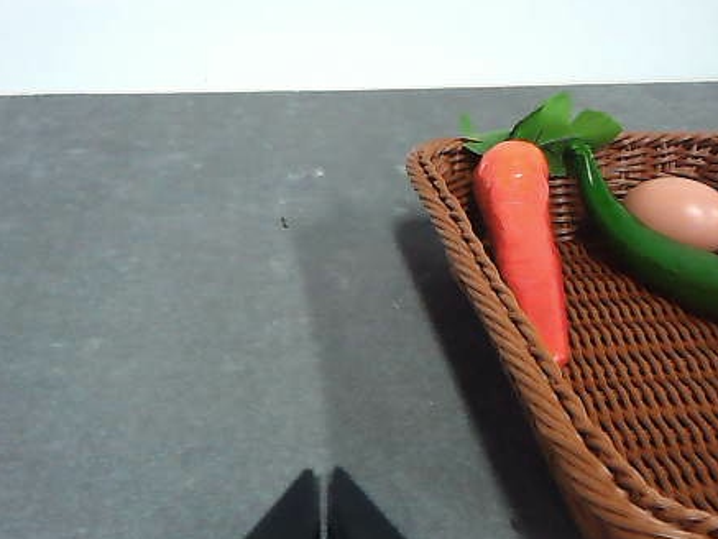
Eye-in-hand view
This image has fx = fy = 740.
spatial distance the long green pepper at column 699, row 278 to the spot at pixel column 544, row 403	17.1 cm
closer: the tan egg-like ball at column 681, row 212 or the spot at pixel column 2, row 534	the spot at pixel column 2, row 534
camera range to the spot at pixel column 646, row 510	19.5 cm
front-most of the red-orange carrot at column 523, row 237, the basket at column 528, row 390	the basket
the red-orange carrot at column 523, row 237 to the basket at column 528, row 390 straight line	13.1 cm
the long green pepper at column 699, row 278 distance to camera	36.4 cm
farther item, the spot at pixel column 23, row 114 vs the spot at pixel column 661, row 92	the spot at pixel column 661, row 92
